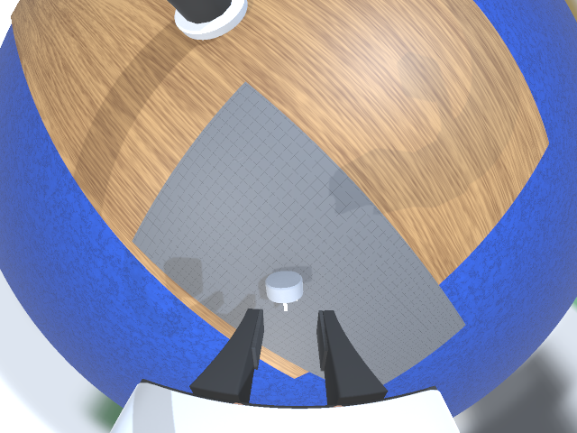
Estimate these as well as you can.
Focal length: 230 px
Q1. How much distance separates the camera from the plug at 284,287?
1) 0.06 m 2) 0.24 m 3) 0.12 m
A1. 2

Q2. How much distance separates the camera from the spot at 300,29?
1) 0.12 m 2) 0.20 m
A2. 2

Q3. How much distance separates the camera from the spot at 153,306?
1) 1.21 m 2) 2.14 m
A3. 1

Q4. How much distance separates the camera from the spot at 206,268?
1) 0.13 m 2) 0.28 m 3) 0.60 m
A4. 2

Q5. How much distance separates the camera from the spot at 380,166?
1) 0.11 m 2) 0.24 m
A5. 2

